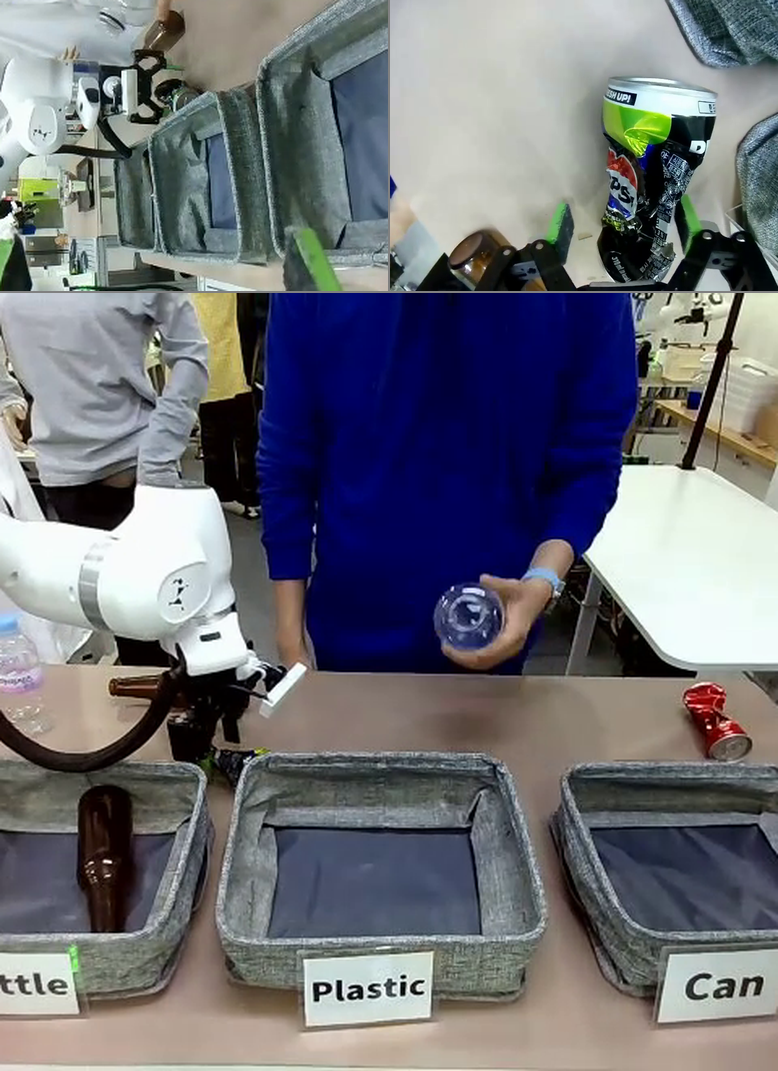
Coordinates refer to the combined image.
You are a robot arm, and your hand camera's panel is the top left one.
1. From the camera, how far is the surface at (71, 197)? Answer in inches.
About 116.1 in.
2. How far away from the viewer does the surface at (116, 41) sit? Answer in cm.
About 128.0 cm.
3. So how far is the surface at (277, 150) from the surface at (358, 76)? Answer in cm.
About 11.9 cm.
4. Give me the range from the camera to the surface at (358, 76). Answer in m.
About 0.483 m.
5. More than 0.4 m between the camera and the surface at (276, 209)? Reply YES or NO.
YES.
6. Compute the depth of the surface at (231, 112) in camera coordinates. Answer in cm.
About 58.4 cm.
